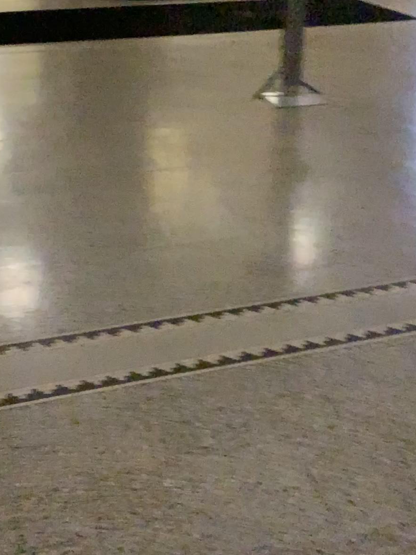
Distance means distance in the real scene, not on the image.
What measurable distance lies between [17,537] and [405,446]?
1.12 m

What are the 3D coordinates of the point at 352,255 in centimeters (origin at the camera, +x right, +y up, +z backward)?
(65, 10, -334)

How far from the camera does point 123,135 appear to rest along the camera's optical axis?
15.9 ft

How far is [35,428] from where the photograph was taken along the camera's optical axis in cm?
227

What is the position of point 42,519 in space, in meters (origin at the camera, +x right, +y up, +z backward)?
(-0.43, -0.63, -1.94)

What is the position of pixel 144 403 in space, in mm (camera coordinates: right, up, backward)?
(-204, -405, -2390)

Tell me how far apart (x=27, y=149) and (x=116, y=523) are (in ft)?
10.3

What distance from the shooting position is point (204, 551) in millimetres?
1851

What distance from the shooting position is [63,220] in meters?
3.68

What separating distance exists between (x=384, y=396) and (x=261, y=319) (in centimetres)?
63

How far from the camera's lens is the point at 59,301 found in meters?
2.97

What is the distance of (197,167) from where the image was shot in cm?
432

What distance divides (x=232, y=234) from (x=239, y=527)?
1829 mm

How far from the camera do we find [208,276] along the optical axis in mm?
3175

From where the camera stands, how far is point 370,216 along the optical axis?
12.2ft

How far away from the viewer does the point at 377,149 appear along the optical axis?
453cm

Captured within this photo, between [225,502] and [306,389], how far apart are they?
1.89 ft
